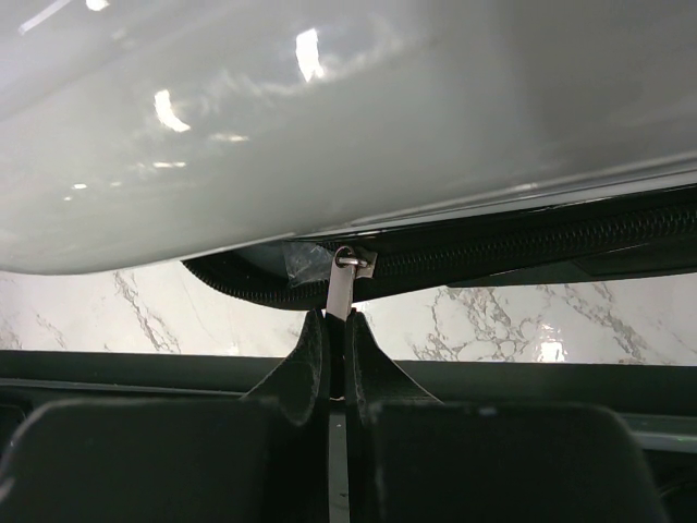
Is the surface at 31,392 less than 70 centimetres from the camera? Yes.
How far into the scene is the surface at 643,359, counting from the camera? Give it in cm. 22.7
Camera-to-surface at 391,234 range? Give it in cm. 14.8
In this picture, how far from the camera is the surface at 297,264? Give it in cm. 15.8
Estimate, in the real 3D scene, the distance from the surface at 167,348 to the surface at 576,215. Give it in cm. 30.1
Tell me the distance from the viewpoint to the surface at 390,242. Give it in cm. 14.8
Distance from camera to the surface at 576,215: does it exceed 5.7 centimetres? Yes.
